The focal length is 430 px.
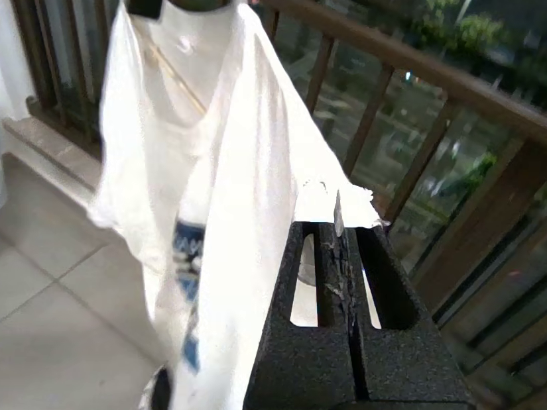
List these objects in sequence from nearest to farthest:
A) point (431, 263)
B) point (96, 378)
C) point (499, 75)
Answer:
1. point (499, 75)
2. point (431, 263)
3. point (96, 378)

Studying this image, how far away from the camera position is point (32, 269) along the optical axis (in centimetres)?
149.1

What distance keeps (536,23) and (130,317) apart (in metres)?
1.354

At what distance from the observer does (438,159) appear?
81.9cm

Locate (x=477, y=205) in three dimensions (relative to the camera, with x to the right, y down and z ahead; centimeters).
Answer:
(38.6, 0.0, 79.0)

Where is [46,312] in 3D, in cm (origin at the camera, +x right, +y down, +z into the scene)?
(-73.1, 34.6, 139.6)

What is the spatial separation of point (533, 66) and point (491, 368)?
2.424 ft

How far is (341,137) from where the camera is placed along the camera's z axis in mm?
929

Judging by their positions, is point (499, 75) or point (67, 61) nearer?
point (499, 75)

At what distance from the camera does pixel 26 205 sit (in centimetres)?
167.9

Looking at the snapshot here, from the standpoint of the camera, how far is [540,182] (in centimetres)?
70.3

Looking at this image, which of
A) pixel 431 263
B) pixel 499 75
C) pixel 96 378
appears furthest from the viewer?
pixel 96 378

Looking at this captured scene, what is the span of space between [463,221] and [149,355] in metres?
1.030

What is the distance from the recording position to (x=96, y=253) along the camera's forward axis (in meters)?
1.580

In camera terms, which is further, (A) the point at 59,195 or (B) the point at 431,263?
(A) the point at 59,195

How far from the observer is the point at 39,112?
5.190 feet

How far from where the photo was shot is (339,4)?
2.476 ft

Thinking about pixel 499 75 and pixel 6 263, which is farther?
pixel 6 263

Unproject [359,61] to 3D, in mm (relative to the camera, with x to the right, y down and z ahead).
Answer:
(162, -270, 802)

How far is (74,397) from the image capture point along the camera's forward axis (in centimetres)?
123.6

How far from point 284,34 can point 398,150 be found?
0.327 meters

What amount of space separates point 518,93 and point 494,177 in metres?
0.154

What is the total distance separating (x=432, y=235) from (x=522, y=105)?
1.186 ft
